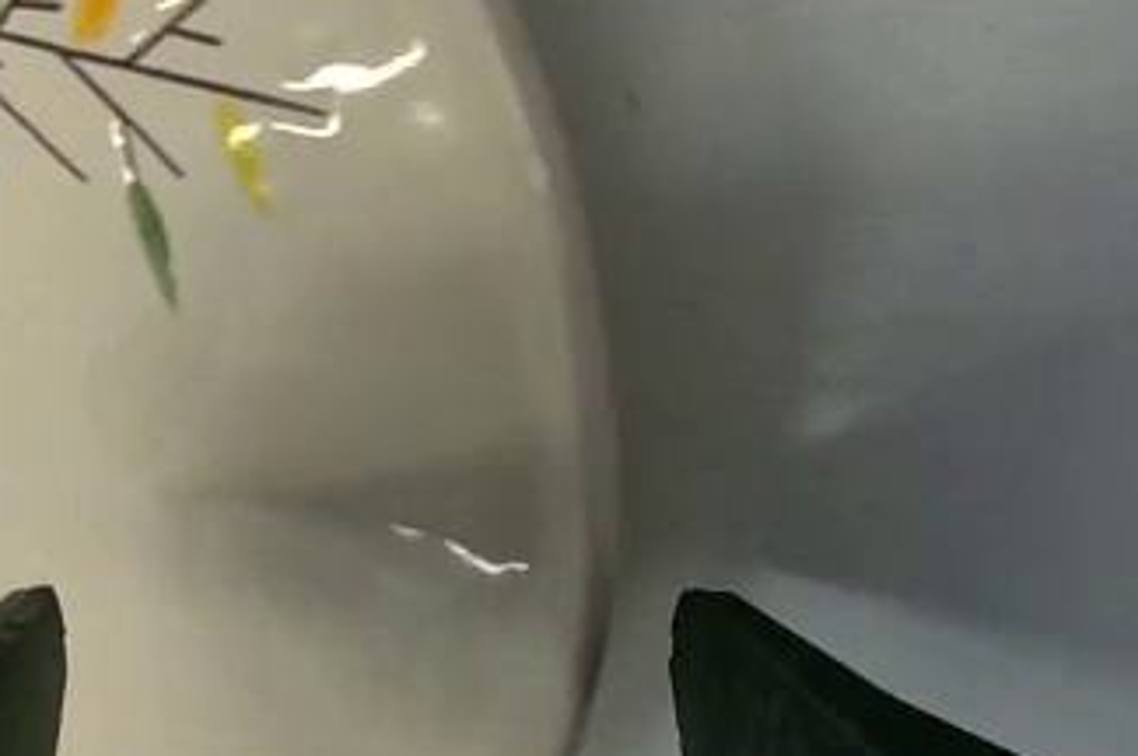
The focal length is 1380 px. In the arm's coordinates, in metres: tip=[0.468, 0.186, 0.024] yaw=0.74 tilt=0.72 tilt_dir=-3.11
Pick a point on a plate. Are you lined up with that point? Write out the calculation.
Plate: at (47, 271)
Where the gripper would land if lowered straight down: (477, 540)
Offset right in the image ≈ -0.069 m
Offset up in the image ≈ 0.024 m
Image right, in the arm's axes = (cos(yaw), sin(yaw)) = (cos(0.74), sin(0.74)) = (0.738, 0.674)
Image up, in the arm's axes = (-sin(yaw), cos(yaw)) = (-0.674, 0.738)
Move = offset right × image right + offset up × image up = -0.069 × (0.738, 0.674) + 0.024 × (-0.674, 0.738) = (-0.067, -0.029) m
Goal = tip + move = (0.468, 0.186) + (-0.067, -0.029) = (0.401, 0.157) m
Length of the move = √((-0.067)² + (-0.029)²) = 0.073 m
Lined up (within 0.02 m)? 0.073 ≥ 0.02, so no
